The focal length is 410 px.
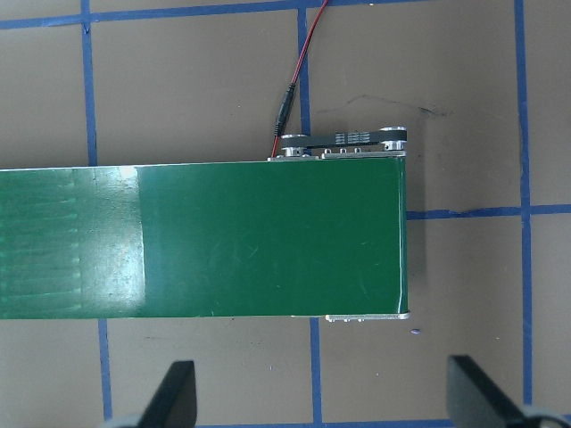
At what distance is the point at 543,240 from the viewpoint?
45.9cm

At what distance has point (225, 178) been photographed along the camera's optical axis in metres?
0.396

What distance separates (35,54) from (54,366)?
14.14 inches

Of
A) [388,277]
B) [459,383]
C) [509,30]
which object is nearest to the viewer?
[459,383]

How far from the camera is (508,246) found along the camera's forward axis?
46.1 cm

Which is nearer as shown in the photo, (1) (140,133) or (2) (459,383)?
(2) (459,383)

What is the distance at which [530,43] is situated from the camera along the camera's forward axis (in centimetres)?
44.7

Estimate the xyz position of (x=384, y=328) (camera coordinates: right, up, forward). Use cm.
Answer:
(10.8, -13.1, 46.9)

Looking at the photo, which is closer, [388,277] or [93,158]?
[388,277]

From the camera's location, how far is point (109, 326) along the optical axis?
1.564 feet

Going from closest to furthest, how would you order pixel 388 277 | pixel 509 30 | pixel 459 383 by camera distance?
pixel 459 383 → pixel 388 277 → pixel 509 30

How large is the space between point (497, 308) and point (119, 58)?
50.9 centimetres

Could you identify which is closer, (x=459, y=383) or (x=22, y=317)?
(x=459, y=383)

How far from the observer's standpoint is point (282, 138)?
1.364 ft

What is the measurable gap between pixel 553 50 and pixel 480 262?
0.804ft

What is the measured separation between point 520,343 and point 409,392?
5.43 inches

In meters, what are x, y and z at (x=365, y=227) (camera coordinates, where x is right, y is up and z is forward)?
(0.072, -0.014, 0.393)

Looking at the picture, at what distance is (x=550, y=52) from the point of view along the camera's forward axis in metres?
0.447

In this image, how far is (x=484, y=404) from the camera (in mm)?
116

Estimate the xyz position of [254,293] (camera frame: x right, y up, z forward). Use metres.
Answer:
(-0.033, -0.078, 0.398)

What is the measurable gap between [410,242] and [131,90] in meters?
0.356

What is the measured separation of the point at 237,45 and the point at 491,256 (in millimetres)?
367

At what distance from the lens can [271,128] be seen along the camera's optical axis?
0.459 metres
